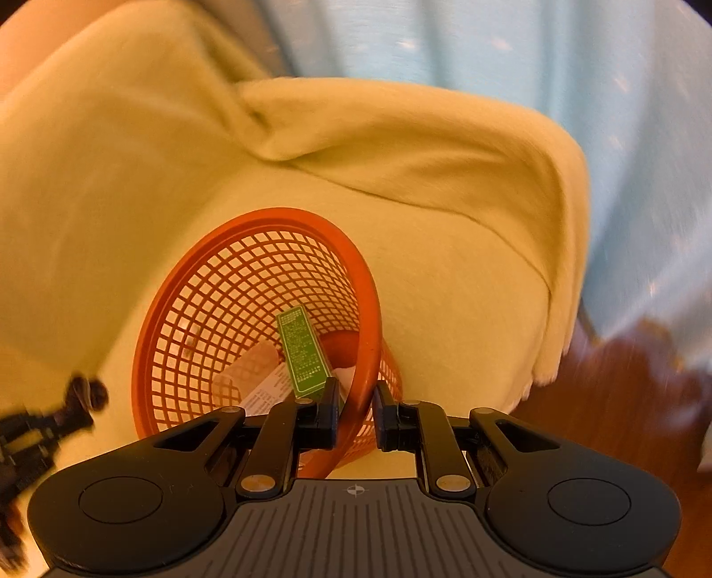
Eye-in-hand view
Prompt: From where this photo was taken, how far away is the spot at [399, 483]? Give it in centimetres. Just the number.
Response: 5.7

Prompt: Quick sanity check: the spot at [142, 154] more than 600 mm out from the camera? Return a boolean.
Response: false

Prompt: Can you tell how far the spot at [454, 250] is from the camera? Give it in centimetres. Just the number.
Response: 36.2

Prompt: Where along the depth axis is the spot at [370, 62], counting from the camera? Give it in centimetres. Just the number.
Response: 36.8

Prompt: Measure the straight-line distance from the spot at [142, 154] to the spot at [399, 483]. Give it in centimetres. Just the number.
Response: 50.1

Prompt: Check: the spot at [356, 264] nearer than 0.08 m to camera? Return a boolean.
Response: false

